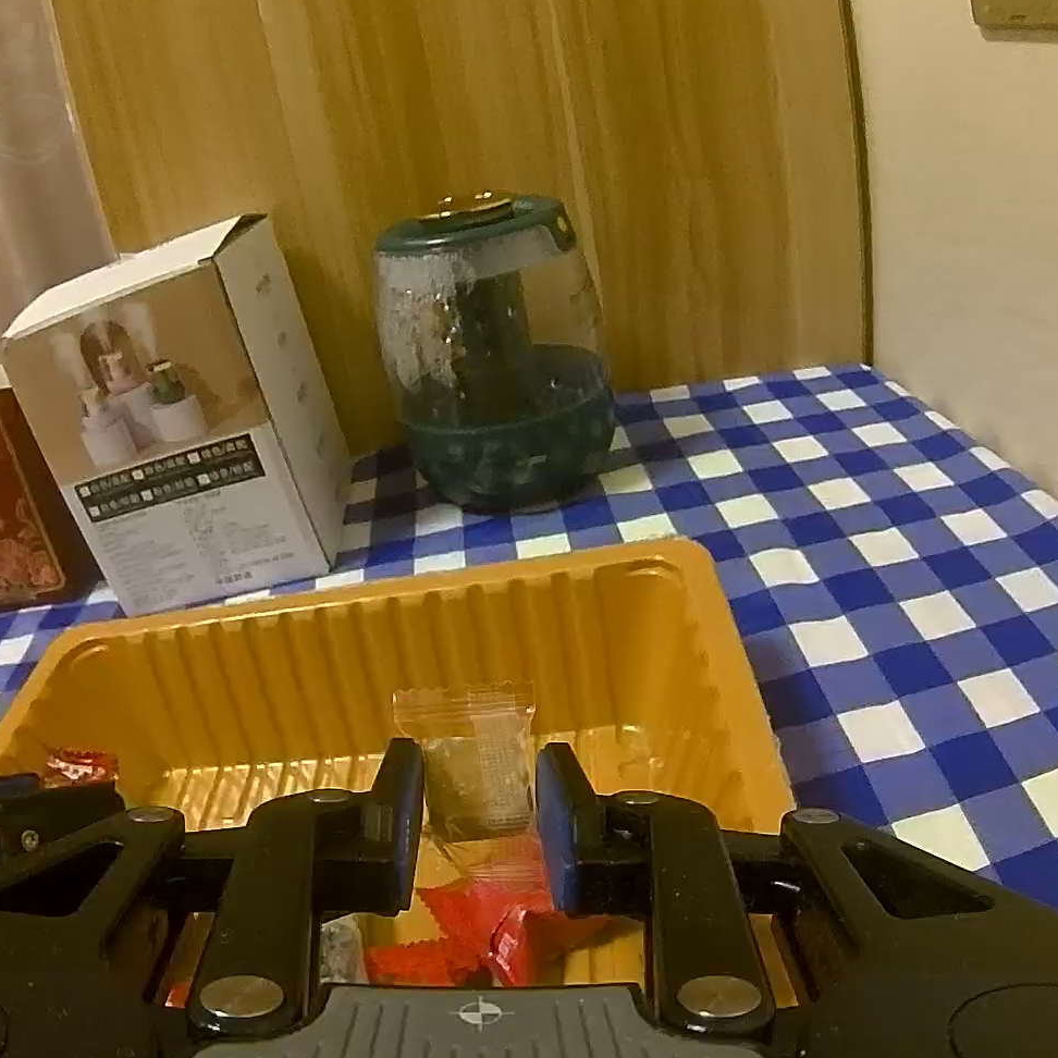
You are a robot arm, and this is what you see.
With the camera held level facing north, which way from centre lies the white product box at (199,425), west or east?
west

If this photo were cropped to just its right half, would most of the white product box at (199,425) survive the crop?
no

